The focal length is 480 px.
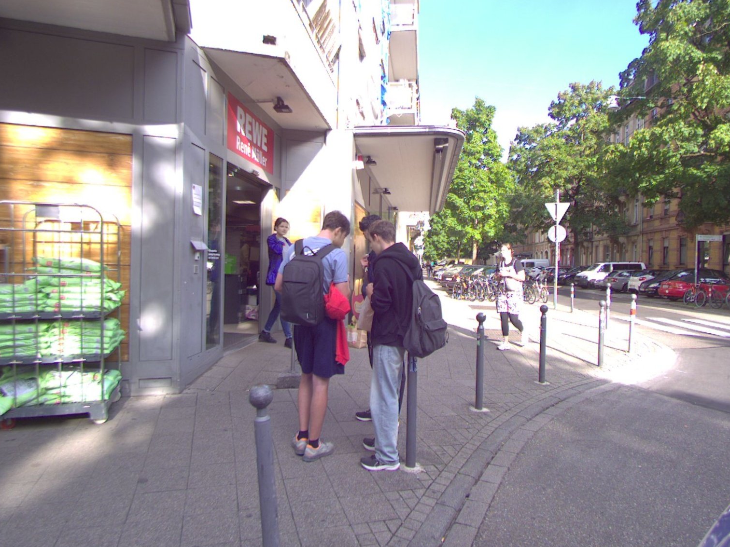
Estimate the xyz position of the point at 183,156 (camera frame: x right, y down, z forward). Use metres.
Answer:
(-1.81, -1.13, 4.74)

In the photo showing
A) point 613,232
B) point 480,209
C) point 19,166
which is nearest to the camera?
point 19,166

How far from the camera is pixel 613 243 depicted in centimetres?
4799

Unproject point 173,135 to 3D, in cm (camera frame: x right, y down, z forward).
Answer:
(-189, -131, 469)

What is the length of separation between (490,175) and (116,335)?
102ft

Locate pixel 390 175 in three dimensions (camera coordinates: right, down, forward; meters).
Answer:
(0.67, -2.46, 12.47)

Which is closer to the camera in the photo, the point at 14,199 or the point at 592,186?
the point at 14,199

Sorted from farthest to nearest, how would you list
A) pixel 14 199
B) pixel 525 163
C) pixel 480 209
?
pixel 525 163 > pixel 480 209 > pixel 14 199

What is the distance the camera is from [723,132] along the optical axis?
17.4 meters

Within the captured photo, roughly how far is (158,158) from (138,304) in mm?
1390

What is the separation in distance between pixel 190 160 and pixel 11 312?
206 cm

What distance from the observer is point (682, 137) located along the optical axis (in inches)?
772

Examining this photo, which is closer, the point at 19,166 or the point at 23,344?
the point at 23,344

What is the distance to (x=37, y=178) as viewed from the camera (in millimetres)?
4417

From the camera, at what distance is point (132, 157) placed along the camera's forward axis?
4643mm

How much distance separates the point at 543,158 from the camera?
38628mm

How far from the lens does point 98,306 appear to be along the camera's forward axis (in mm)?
3871

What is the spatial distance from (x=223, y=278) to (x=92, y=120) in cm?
210

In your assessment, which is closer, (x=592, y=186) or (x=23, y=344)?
(x=23, y=344)

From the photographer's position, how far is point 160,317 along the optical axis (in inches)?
186

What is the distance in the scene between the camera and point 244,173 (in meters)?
6.75

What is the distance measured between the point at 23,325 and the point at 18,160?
1.59 metres

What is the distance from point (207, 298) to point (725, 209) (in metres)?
25.4
